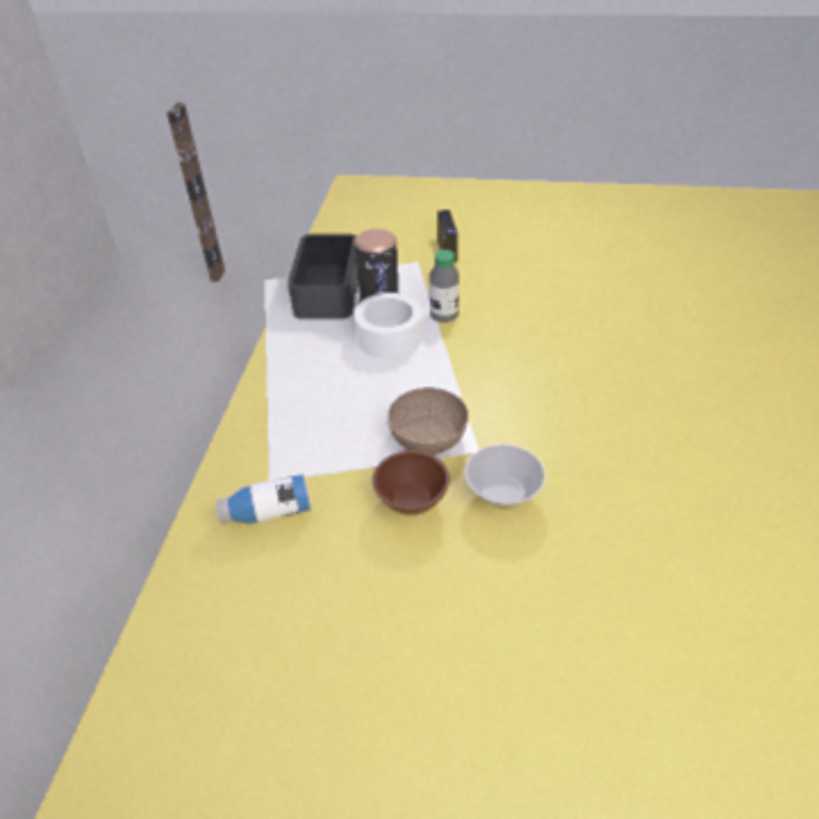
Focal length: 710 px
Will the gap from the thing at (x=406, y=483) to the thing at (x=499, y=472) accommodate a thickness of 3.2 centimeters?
No.
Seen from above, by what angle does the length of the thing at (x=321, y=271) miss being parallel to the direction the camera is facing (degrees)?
Around 4 deg.
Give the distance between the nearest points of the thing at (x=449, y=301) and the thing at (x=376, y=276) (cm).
Around 5.3 centimeters.
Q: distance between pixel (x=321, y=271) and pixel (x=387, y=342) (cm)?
Around 26.2 centimeters.
